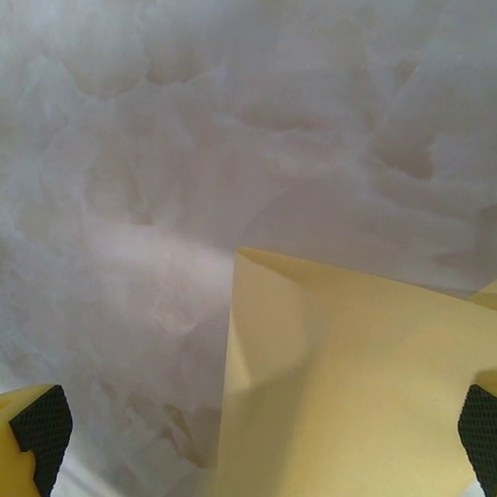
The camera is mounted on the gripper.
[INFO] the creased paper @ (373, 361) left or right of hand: right
